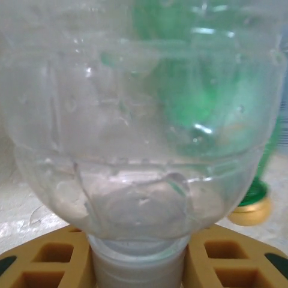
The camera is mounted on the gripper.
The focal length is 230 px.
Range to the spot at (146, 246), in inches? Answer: roughly 2.4 in
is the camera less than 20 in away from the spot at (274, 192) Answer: yep
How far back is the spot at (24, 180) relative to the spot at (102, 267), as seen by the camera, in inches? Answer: roughly 3.1 in
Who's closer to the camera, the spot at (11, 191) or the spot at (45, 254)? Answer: the spot at (45, 254)
